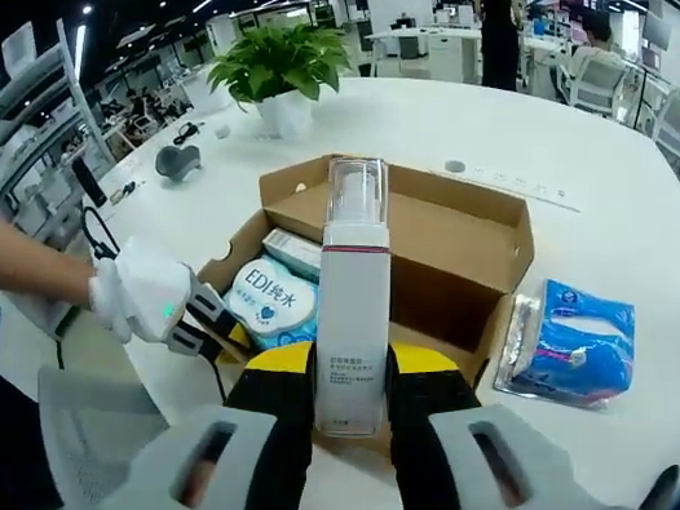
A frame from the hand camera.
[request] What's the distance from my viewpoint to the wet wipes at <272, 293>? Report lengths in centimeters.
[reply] 26.7 centimeters.
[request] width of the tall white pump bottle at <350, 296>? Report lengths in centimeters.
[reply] I'd say 2.7 centimeters.
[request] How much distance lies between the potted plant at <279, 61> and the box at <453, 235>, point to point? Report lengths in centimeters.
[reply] About 55.1 centimeters.
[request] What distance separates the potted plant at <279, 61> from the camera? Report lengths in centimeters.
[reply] About 55.1 centimeters from the camera.
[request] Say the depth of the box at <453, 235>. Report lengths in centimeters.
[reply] 27.5 centimeters.
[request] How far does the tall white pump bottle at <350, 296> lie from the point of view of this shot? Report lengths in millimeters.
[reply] I'd say 100 millimeters.
